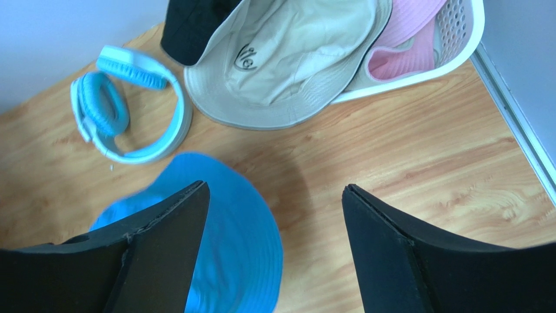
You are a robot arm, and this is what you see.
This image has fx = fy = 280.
After mirroring the image top-to-bottom, is the white basket seen at x=460, y=16 on the left or right side?
A) right
B) left
Answer: A)
To tow the white basket seen at x=460, y=16 further from the centre of the photo, which side of it should the rope be tied to, left or right?
A) right
B) left
Answer: A)
